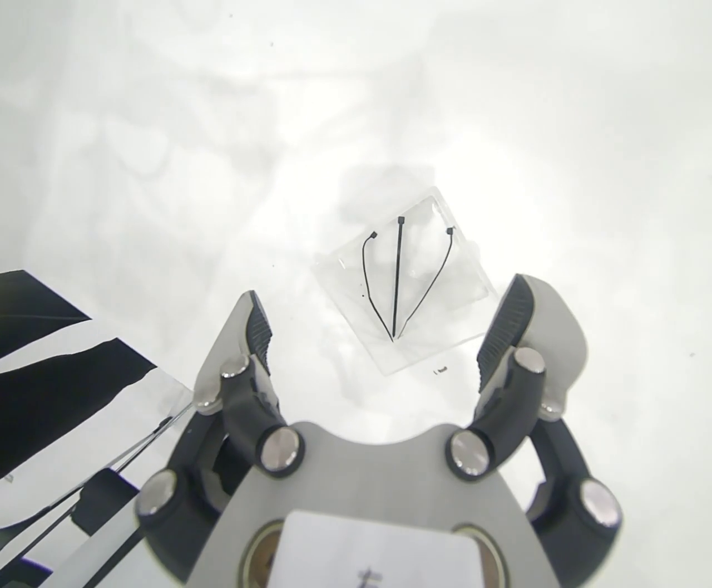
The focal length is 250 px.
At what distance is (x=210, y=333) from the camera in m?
0.244

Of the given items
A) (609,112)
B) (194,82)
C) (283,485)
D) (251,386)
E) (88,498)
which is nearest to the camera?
(283,485)

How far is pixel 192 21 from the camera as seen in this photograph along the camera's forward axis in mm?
171

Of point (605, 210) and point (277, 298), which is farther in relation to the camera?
point (277, 298)

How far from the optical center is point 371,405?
232mm

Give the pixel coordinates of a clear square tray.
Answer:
[445,312]

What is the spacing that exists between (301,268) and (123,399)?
5.660ft

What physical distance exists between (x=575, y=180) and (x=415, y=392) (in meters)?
0.198

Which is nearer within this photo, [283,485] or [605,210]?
[283,485]

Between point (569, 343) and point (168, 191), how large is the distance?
0.284 m

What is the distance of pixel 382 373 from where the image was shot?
21.9cm

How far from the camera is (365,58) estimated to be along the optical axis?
159 mm

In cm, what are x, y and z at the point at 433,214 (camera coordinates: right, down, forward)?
(4.0, -4.3, 17.6)

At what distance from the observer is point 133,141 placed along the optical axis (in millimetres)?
202

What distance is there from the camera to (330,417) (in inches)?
9.64

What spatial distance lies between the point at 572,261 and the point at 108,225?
388 millimetres

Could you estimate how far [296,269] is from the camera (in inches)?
8.12

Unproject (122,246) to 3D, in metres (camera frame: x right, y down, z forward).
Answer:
(-0.240, -0.026, 0.233)
